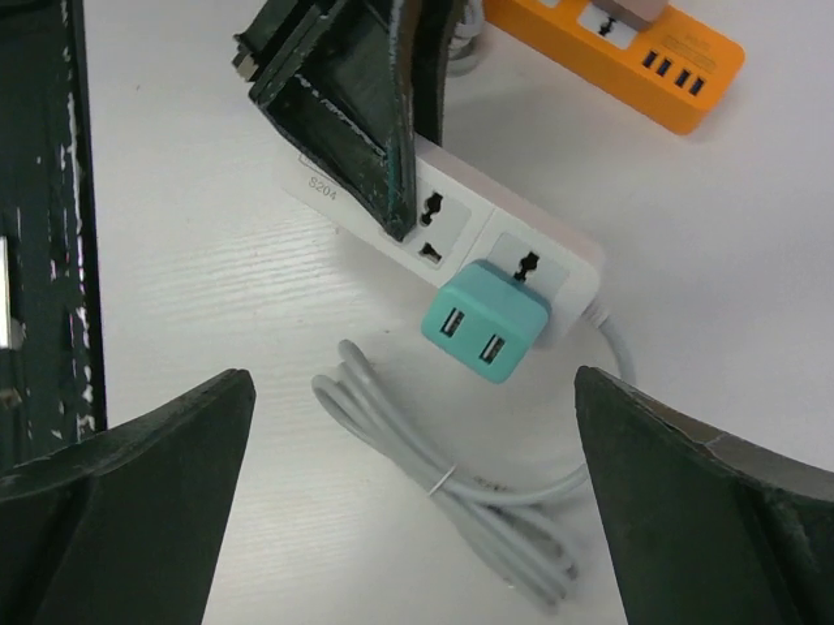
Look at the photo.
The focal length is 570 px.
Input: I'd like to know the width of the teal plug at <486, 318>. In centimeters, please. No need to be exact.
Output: 4 cm
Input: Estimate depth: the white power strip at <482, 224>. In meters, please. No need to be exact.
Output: 0.24 m
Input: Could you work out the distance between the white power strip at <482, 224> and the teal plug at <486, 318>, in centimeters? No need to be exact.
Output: 5 cm
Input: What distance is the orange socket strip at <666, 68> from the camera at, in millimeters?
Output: 327 mm
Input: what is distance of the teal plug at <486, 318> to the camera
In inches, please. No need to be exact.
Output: 8 in
